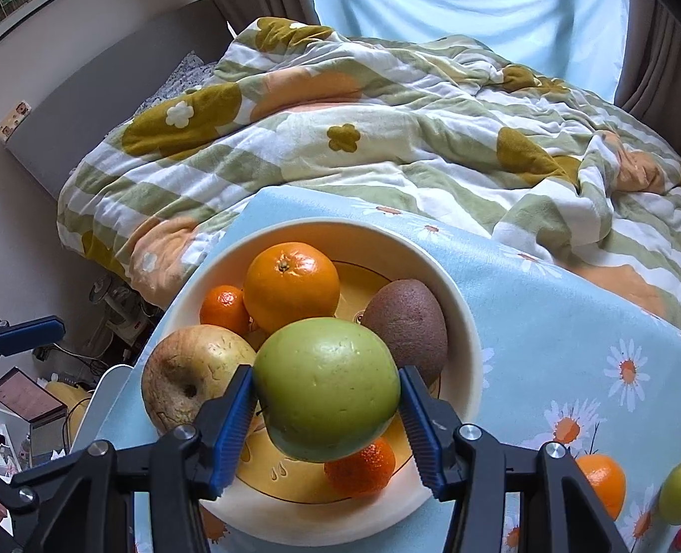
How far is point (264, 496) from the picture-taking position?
142mm

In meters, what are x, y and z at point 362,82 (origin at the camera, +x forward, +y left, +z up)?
(0.633, -0.059, 0.471)

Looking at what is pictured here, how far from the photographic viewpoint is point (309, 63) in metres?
0.625

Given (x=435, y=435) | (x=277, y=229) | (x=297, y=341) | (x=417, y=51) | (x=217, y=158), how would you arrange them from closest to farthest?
1. (x=435, y=435)
2. (x=297, y=341)
3. (x=277, y=229)
4. (x=217, y=158)
5. (x=417, y=51)

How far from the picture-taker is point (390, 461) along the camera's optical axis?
0.128 metres

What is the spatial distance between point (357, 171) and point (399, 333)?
459 millimetres

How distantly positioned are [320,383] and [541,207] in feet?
1.300

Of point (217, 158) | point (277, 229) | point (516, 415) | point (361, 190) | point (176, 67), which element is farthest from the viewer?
point (176, 67)

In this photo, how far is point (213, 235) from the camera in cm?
52.0

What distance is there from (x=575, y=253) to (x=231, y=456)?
0.488 metres

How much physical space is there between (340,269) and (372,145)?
0.421 meters

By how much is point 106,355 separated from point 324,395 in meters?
1.370

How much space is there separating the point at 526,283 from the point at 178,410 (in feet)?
0.775

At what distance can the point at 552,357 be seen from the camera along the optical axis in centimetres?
16.4

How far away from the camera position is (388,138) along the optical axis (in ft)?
1.770

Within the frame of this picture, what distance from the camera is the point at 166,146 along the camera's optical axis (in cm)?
63.6

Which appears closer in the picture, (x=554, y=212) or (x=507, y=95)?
(x=554, y=212)

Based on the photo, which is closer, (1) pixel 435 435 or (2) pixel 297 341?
(1) pixel 435 435

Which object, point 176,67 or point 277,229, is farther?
point 176,67

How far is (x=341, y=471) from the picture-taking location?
0.126 metres

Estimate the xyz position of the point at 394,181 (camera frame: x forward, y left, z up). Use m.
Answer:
(0.502, -0.093, 0.164)

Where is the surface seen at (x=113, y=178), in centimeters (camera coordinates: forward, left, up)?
(60.0, 57.9, 26.8)

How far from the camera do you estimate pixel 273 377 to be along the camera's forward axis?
97mm
